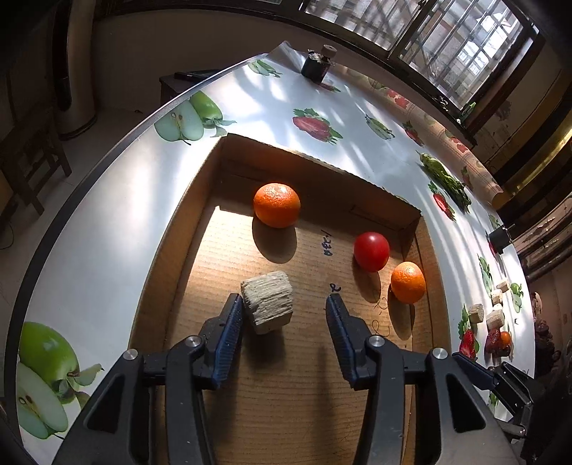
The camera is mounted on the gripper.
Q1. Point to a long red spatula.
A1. Not in view.

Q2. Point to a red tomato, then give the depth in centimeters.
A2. <371, 250>, 15.7 cm

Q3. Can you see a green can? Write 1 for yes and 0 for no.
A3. 0

